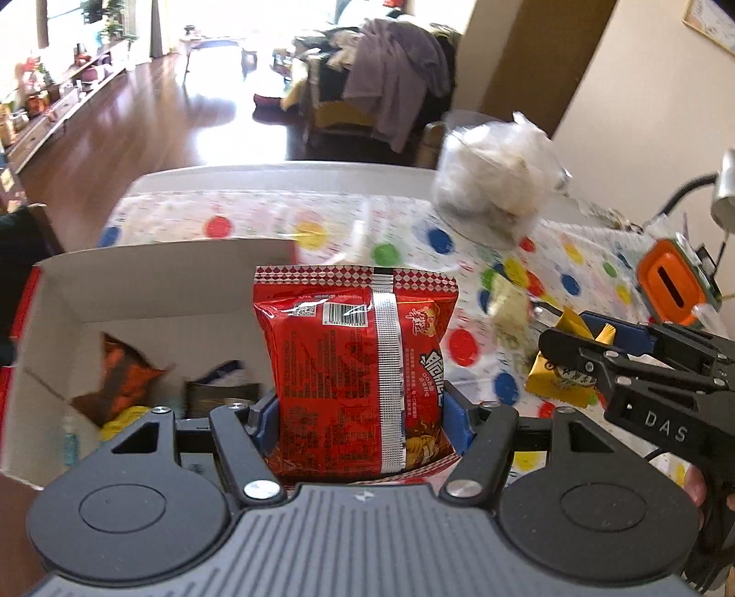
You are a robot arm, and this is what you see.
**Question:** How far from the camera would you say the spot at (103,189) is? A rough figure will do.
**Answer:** ~1.46m

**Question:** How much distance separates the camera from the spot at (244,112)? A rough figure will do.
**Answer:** ~2.17m

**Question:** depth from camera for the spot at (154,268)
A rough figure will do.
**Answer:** ~0.28m

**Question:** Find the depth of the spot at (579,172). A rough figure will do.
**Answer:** ~1.01m

